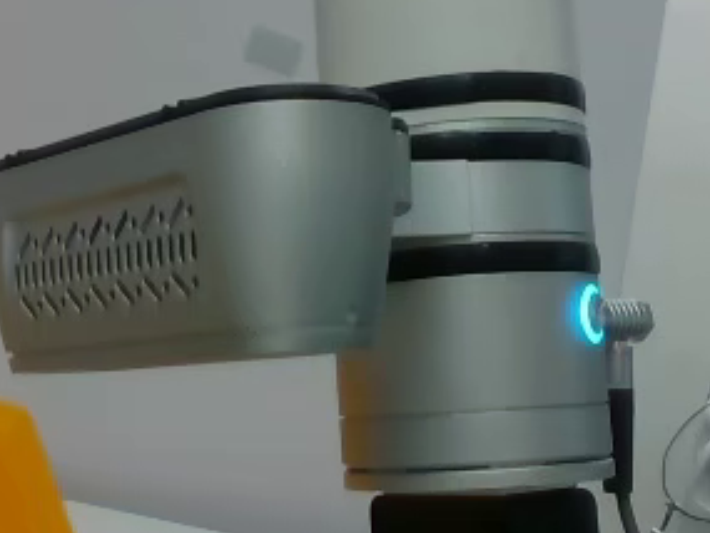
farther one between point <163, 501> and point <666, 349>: point <666, 349>
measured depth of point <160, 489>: 846mm
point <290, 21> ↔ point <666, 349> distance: 1831mm
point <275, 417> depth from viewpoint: 836mm
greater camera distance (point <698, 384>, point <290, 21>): point <698, 384>
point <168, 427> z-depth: 844mm
